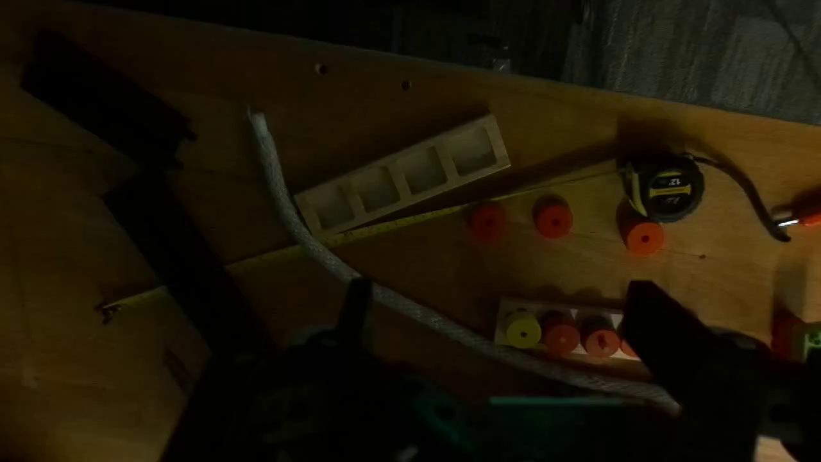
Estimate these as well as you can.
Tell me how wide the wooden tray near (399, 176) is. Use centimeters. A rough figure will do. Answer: roughly 6 centimeters
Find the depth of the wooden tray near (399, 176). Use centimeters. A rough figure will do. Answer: Looks like 47 centimeters.
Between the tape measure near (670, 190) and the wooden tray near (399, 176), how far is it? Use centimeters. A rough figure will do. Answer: The distance is about 25 centimeters.
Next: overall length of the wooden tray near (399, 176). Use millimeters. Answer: Roughly 212 millimeters.
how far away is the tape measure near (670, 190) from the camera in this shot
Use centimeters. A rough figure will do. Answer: Close to 43 centimeters.
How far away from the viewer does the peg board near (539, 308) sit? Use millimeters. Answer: The depth is 507 millimeters.
